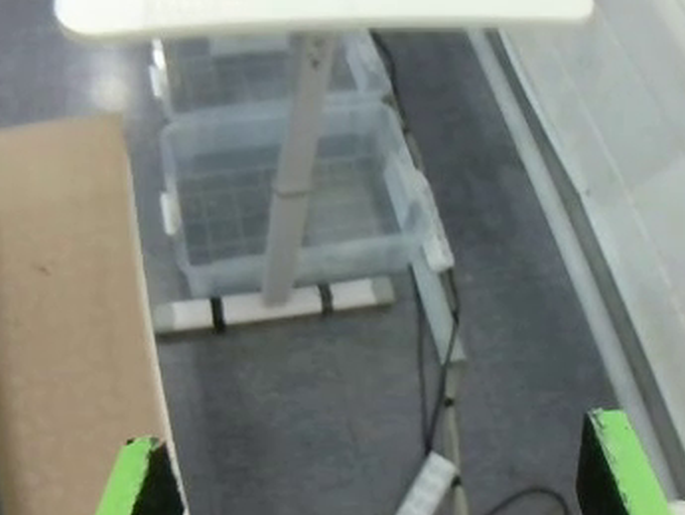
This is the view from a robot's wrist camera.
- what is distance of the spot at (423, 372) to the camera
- 146.9 cm
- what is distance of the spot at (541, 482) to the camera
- 136.5 cm
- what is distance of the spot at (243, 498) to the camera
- 129.5 cm
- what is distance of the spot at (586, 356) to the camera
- 151.9 cm
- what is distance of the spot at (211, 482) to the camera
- 130.1 cm
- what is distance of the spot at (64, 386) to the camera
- 46.6 cm
